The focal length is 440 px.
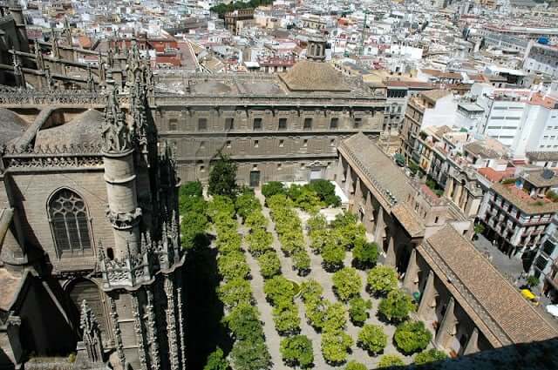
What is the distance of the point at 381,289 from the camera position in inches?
1492

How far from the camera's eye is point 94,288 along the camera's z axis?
21984mm

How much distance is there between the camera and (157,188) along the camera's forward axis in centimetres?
2427

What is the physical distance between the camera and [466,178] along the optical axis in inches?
2053

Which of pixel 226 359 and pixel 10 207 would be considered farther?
pixel 226 359

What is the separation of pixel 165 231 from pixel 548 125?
6616cm

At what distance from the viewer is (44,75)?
3619 centimetres

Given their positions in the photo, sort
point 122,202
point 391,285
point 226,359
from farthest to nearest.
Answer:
point 391,285 > point 226,359 > point 122,202

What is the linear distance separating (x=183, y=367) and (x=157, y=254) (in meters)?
7.90

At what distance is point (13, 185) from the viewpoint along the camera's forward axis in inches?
731

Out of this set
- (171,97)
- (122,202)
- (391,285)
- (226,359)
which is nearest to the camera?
(122,202)

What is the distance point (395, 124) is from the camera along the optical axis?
258 feet

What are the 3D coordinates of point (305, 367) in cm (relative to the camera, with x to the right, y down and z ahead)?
(187, 1285, 3112)

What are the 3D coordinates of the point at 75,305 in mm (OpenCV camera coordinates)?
(-10234, 6049, 22297)

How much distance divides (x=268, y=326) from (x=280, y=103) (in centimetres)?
2801

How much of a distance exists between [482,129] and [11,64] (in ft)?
201

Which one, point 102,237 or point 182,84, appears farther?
point 182,84

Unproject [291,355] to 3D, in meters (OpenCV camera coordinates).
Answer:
(0.87, 11.79, 30.59)

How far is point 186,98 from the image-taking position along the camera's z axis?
5069cm

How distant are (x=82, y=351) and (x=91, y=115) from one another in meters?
11.9

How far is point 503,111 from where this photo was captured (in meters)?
66.8

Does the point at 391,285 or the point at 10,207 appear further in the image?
the point at 391,285

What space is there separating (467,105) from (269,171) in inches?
1242
